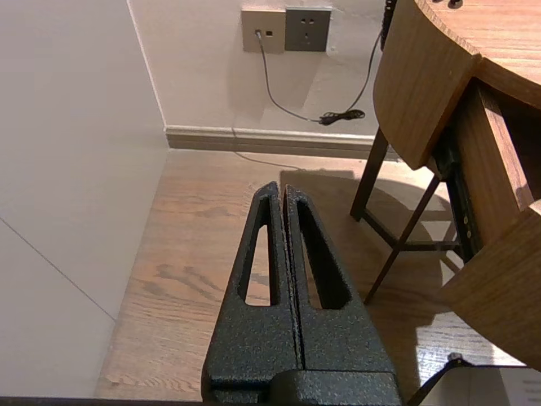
Which of pixel (x=409, y=45) and pixel (x=178, y=186) is at the greater distance from the camera?
a) pixel (x=409, y=45) b) pixel (x=178, y=186)
b
Where along the depth axis is pixel (x=140, y=120), counting from the camera?
a) 10 cm b) 80 cm c) 19 cm d) 40 cm
b
Which of the two, pixel (x=35, y=288) or pixel (x=258, y=56), is further from the camera?
a) pixel (x=35, y=288) b) pixel (x=258, y=56)
b
Of pixel (x=211, y=255) and pixel (x=110, y=364), which sits deeper in the scene?
a) pixel (x=110, y=364) b) pixel (x=211, y=255)
b
